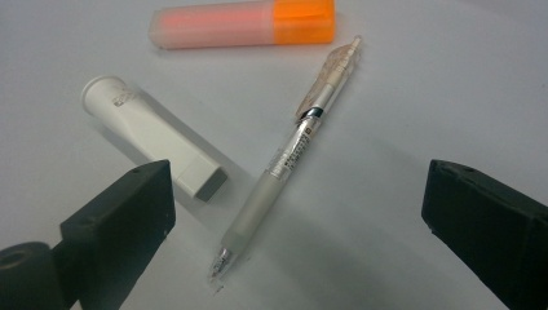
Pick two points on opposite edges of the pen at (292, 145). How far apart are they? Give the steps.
Actual size: about 15.5 cm
Edge pixels: (214, 281), (356, 36)
Size in the image = sqrt((356 - 214)^2 + (281 - 36)^2) = 283 px
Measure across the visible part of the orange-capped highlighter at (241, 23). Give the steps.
Actual size: about 11.3 cm
Edge pixels: (150, 27), (333, 20)
Size in the image = sqrt((333 - 150)^2 + (27 - 20)^2) = 183 px
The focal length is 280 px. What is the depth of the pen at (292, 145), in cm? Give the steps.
Depth = focal length * actual size / size in the image = 280 * 15.5 / 283 = 15.3 cm
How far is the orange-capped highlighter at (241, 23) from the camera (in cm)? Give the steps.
Depth = focal length * actual size / size in the image = 280 * 11.3 / 183 = 17.3 cm
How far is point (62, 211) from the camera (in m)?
0.15
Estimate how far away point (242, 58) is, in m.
0.17
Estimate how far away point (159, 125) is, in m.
0.14
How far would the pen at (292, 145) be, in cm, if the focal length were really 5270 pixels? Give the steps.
Depth = focal length * actual size / size in the image = 5270 * 15.5 / 283 = 288.6 cm
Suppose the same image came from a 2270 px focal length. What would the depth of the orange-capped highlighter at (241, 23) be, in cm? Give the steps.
Depth = focal length * actual size / size in the image = 2270 * 11.3 / 183 = 140.2 cm
